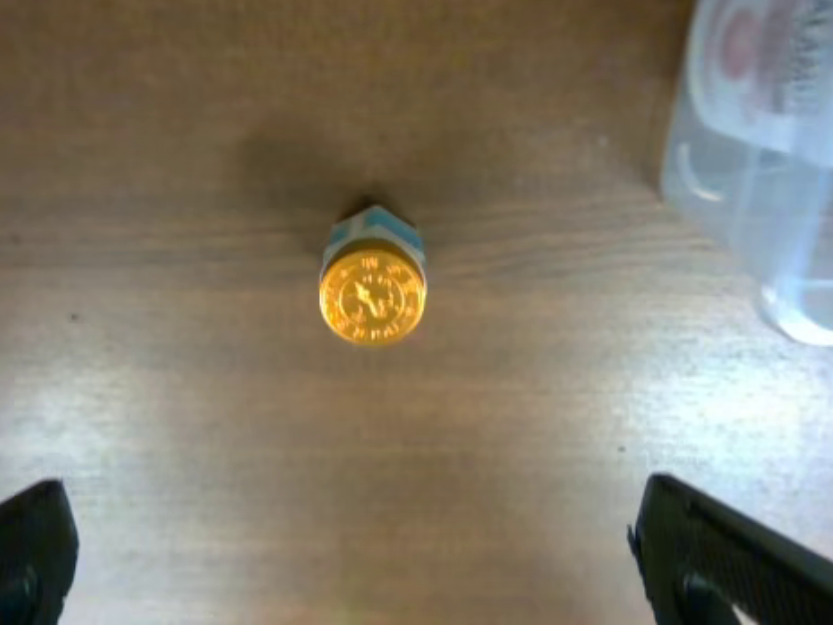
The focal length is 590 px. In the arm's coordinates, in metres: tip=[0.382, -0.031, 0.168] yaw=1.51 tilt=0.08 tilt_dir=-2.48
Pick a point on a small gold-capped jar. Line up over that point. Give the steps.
Small gold-capped jar: pixel (372, 281)
Going straight down, the gripper lands at: (376, 262)
Offset right in the picture ≈ -0.002 m
Offset up in the picture ≈ -0.007 m
Picture right, in the arm's axes = (cos(yaw), sin(yaw)) = (cos(1.51), sin(1.51)) = (0.061, 0.998)
Picture up, in the arm's axes = (-sin(yaw), cos(yaw)) = (-0.998, 0.061)
Move = offset right × picture right + offset up × picture up = -0.002 × (0.061, 0.998) + (-0.007) × (-0.998, 0.061) = (0.007, -0.002) m
Target = tip + move = (0.382, -0.031) + (0.007, -0.002) = (0.389, -0.033) m
Length of the move = √(0.007² + (-0.002)²) = 0.007 m
Lined up before moving (within 0.02 m)? 0.007 < 0.02, so yes
